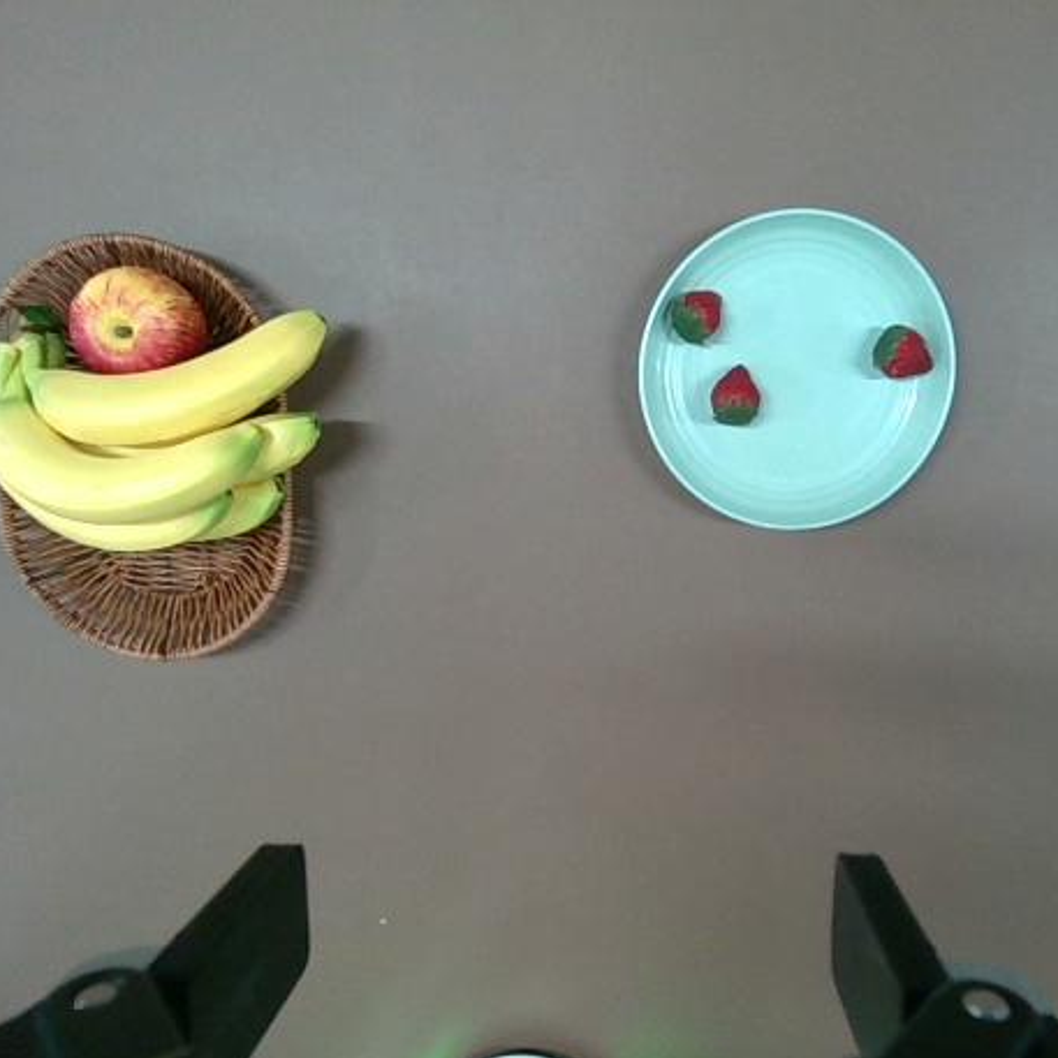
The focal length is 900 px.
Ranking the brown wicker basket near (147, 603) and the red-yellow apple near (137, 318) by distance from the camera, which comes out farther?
brown wicker basket
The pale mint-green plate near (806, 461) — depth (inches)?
23.3
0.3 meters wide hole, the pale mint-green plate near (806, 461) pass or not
yep
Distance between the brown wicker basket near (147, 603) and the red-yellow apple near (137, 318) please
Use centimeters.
20.5
